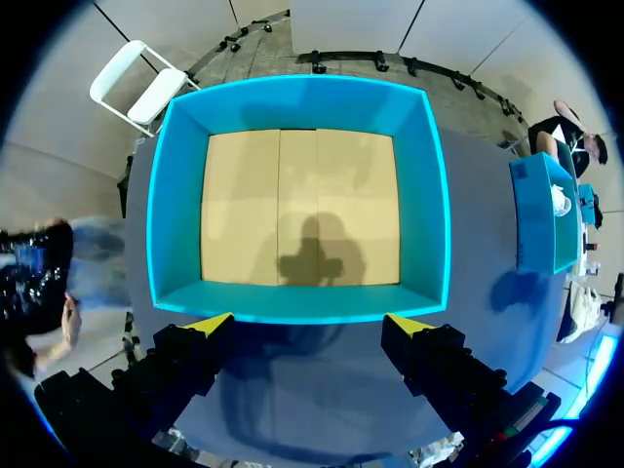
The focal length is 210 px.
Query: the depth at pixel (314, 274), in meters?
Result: Roughly 0.339 meters
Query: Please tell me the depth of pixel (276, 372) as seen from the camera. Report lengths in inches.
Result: Roughly 13.5 inches
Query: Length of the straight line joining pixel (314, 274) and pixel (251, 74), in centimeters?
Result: Roughly 155.7 centimeters
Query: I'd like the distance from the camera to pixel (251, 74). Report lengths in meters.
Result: Roughly 1.118 meters
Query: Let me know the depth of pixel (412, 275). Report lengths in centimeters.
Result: Roughly 29.1 centimeters
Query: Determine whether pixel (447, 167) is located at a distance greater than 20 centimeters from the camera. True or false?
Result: True
